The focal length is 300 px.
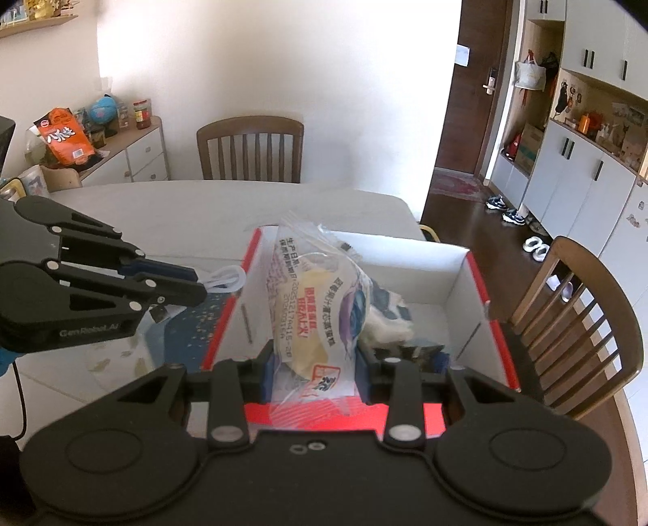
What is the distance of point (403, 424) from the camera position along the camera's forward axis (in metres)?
0.059

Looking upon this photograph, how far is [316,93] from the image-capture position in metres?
1.083

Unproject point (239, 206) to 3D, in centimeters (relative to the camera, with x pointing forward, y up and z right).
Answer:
(56.9, 13.8, -15.3)

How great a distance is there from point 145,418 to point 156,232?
526 millimetres

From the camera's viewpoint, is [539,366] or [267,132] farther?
[267,132]

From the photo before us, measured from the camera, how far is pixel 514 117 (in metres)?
1.881

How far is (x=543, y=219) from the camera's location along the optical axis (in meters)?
1.578

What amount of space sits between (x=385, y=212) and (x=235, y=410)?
570 millimetres

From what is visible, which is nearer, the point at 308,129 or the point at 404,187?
the point at 308,129

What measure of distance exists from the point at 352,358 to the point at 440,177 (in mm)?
2883

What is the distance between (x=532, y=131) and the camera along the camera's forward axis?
1628 mm

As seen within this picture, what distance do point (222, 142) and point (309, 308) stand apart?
121.2cm

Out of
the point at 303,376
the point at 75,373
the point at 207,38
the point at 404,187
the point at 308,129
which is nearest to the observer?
the point at 303,376

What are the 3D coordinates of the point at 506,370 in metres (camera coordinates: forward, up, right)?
(0.222, -0.084, 0.169)

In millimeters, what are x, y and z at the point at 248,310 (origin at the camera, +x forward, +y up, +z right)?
(302, -34, -71)

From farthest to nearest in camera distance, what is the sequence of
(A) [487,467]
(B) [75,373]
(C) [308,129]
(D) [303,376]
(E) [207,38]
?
(C) [308,129], (E) [207,38], (B) [75,373], (D) [303,376], (A) [487,467]

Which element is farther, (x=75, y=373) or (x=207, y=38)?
(x=207, y=38)

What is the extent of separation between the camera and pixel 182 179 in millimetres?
1233

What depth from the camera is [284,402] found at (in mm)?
113

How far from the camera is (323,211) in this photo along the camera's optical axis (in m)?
0.571

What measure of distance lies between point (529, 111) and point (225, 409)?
9.136 feet

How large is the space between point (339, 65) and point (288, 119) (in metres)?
0.327

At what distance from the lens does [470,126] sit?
7.449ft
